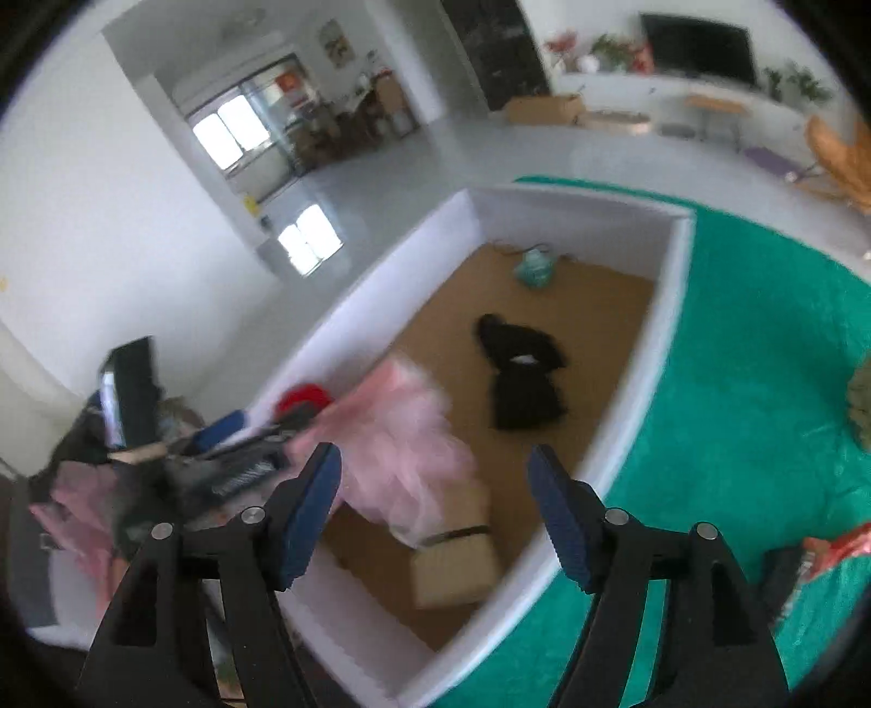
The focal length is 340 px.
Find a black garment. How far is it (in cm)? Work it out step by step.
Position in the image: (524, 355)
Endpoints: (497, 373), (565, 360)
Apparent size = √((565 − 497)² + (373 − 360)²) = 69 px
Real size ≈ 7.1 cm
Distance = focal length × real size ÷ apparent size = 340 × 7.1 ÷ 69 = 35.0 cm
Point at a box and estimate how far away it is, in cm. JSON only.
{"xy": [560, 109], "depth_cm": 212.6}
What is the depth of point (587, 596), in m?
0.187
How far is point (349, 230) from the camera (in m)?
2.347
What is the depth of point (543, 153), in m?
2.031
